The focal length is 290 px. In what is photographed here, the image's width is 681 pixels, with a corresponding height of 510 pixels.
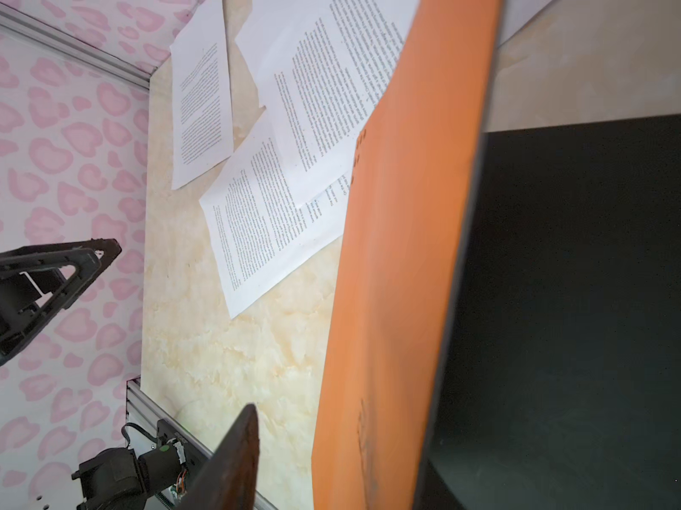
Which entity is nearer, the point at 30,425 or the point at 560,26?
the point at 560,26

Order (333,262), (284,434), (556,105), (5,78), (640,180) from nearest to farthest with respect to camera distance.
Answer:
(640,180) → (556,105) → (333,262) → (284,434) → (5,78)

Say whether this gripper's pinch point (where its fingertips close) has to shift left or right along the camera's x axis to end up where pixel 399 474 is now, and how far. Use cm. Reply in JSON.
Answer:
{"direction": "right", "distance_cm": 2.4}

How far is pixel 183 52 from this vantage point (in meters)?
0.546

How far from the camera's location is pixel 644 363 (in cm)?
17.7

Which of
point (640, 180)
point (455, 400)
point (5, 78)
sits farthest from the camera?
point (5, 78)

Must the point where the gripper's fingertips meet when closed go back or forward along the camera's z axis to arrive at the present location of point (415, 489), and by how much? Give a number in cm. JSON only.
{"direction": "back", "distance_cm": 3.2}

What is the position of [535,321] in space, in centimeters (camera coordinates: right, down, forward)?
(13.0, 4.2, 20.6)

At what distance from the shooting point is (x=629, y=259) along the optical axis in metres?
0.181

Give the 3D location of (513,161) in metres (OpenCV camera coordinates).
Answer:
(0.121, -0.063, 0.216)

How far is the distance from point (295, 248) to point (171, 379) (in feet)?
1.366

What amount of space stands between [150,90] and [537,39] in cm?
77.9

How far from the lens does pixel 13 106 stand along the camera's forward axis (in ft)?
1.712

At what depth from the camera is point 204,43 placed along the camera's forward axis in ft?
1.624

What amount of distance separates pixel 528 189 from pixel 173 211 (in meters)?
0.585

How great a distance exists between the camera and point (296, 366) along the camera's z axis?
0.331 m

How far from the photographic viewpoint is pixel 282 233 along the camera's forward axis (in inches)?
13.84

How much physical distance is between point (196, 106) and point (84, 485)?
58.6 cm

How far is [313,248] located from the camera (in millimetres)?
320

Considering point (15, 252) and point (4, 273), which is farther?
point (15, 252)

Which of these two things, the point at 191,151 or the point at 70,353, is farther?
the point at 70,353

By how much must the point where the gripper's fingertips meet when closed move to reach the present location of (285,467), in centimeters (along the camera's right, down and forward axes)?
(-5.8, 18.9, 24.6)

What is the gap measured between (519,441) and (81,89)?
0.953 metres

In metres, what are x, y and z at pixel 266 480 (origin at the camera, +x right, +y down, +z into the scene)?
(-0.097, 0.273, 0.360)

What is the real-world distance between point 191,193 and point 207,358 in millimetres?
277

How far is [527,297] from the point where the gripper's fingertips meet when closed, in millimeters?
180

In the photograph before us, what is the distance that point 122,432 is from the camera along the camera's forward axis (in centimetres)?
62.6
